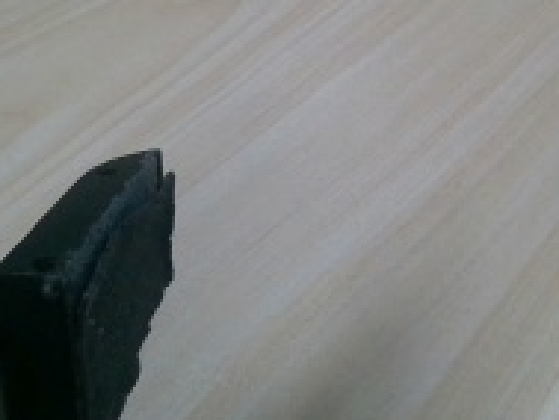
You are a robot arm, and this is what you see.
the point at (454, 252)/the point at (119, 232) closer to camera: The point at (119, 232).
measured depth of the point at (146, 105): 0.197 meters.
the point at (51, 244)-to-point at (297, 178) depth gap: 0.112 meters.
